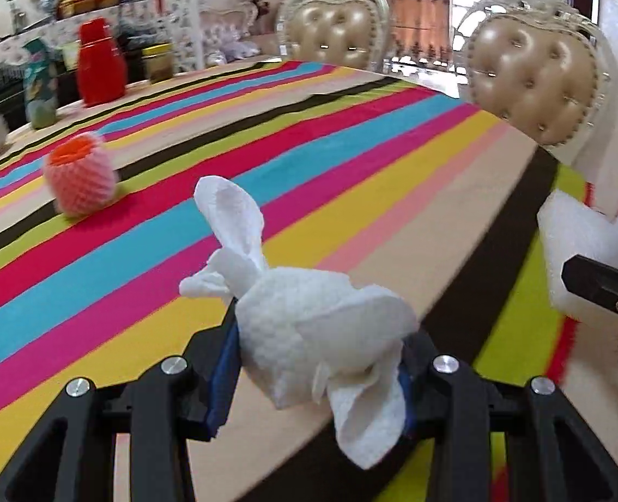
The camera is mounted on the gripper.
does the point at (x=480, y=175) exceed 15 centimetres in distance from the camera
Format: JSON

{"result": true}

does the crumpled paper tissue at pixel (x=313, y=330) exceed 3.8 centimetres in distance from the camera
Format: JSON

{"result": true}

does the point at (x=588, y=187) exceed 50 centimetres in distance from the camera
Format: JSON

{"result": false}

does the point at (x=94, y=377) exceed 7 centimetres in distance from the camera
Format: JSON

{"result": true}

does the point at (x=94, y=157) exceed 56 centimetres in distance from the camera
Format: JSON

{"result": false}

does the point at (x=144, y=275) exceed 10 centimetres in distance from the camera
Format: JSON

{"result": true}

